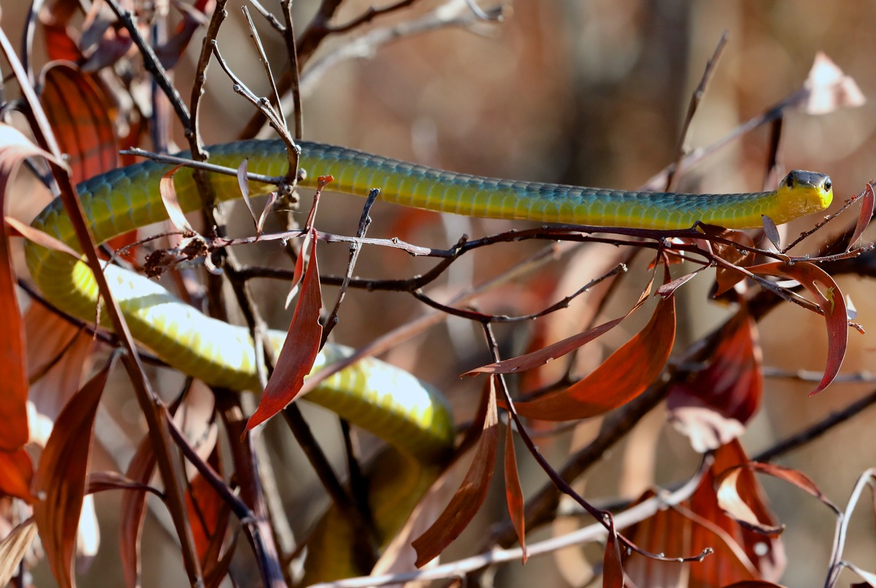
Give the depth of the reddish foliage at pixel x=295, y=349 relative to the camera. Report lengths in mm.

It's about 539 millimetres away.

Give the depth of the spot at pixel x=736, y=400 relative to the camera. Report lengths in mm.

It's about 802 millimetres away.

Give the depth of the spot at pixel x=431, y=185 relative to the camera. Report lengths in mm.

It's about 735 millimetres away.

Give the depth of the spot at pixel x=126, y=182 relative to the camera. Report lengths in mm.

It's about 729 millimetres away.

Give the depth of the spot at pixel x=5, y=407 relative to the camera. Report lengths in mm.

It's about 603 millimetres away.

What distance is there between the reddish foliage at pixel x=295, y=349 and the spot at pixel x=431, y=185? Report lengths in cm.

Roughly 22.9 centimetres.

